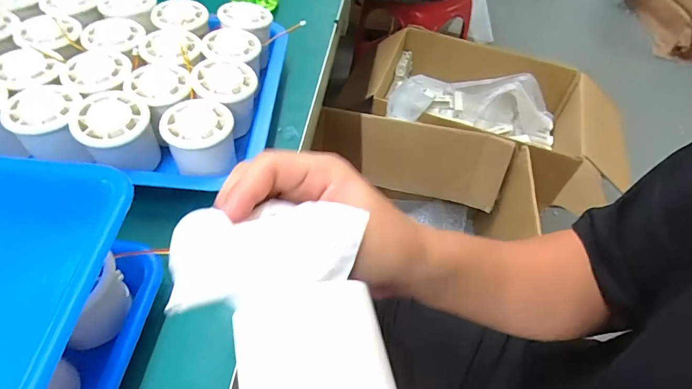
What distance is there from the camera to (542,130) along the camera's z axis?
1171mm

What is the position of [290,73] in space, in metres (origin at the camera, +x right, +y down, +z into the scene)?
(-0.067, -0.147, 0.493)

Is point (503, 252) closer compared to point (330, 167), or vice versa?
point (330, 167)

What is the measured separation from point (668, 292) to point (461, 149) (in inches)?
27.26

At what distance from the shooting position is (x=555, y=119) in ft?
3.88

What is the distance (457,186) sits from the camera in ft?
3.08

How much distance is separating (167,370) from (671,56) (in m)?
2.78

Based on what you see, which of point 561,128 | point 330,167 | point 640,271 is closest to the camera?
point 330,167

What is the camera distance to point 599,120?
1.20 metres

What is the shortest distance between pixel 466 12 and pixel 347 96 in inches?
19.47

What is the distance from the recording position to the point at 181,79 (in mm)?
367

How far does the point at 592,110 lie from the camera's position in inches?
46.40

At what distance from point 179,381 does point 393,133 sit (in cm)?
73.0

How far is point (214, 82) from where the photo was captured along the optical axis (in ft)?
1.18

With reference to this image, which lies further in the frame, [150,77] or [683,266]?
[150,77]

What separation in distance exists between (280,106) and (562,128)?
1.04m

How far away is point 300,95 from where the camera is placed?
0.47 m

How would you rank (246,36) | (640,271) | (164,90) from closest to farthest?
(640,271), (164,90), (246,36)

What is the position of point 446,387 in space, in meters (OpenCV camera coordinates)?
(0.103, 0.197, 0.417)

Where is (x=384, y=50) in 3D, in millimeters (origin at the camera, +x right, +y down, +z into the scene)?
(116, -441, 1250)

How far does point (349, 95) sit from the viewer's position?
4.857 ft

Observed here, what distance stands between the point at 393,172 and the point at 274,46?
551mm

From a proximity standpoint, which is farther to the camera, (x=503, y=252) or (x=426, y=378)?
(x=426, y=378)
